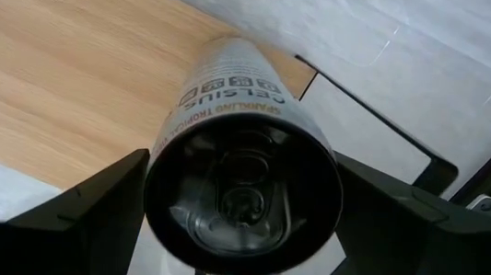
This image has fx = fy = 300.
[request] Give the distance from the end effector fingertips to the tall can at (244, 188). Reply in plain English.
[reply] Distance from the claw tips to the tall can at (244, 188) is estimated at 25 millimeters.
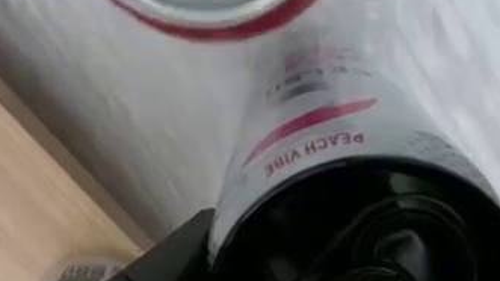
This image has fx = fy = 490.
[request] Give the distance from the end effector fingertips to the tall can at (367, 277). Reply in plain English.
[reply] Distance from the claw tips to the tall can at (367, 277) is estimated at 30 millimeters.
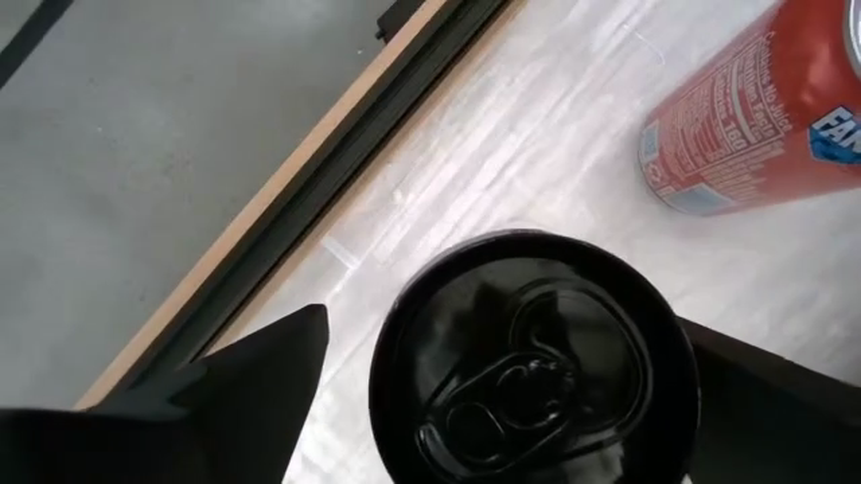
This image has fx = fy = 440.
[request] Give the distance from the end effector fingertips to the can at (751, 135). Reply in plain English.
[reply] Distance from the claw tips to the can at (751, 135) is estimated at 110 millimeters.
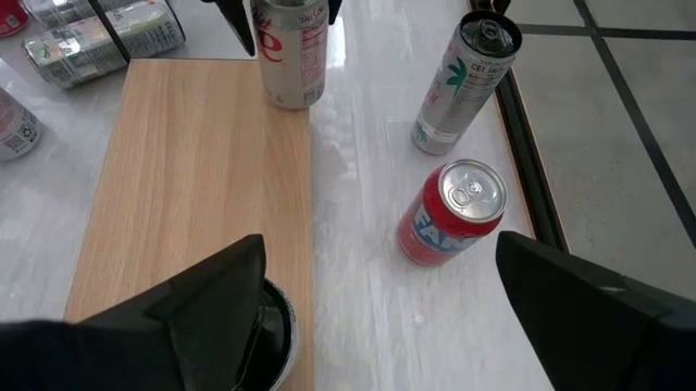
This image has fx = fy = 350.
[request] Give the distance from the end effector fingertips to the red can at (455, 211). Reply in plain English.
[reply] Distance from the claw tips to the red can at (455, 211) is estimated at 168 millimeters.
